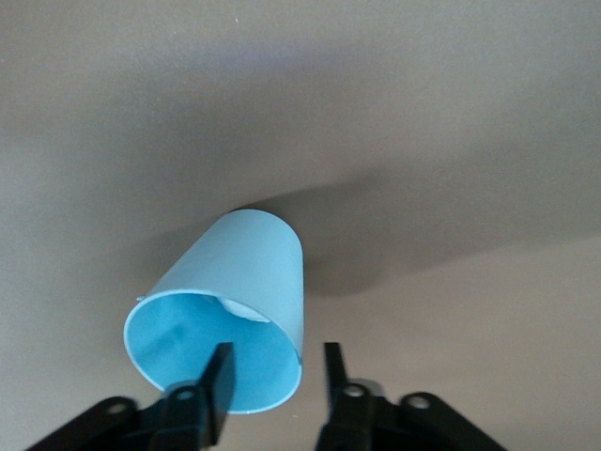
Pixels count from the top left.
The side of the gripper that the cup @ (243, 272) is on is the left.
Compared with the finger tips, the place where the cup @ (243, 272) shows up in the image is higher.
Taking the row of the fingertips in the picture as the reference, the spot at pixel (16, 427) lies below it.
